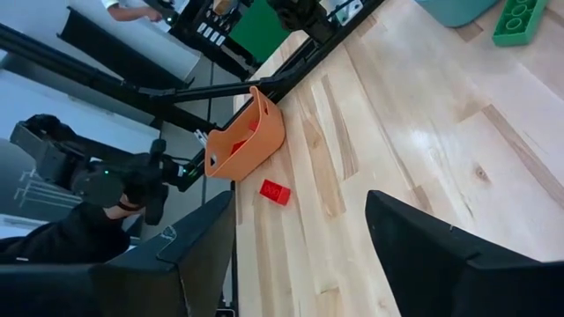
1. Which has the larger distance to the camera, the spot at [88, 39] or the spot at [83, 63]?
The spot at [88, 39]
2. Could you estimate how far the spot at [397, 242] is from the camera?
8.4 cm
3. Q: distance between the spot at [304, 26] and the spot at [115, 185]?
42.3 cm
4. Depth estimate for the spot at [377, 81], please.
46.0 cm
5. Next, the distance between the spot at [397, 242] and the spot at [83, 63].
66.6 cm
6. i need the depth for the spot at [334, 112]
51.4 cm
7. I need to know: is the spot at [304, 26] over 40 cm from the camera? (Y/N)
Y
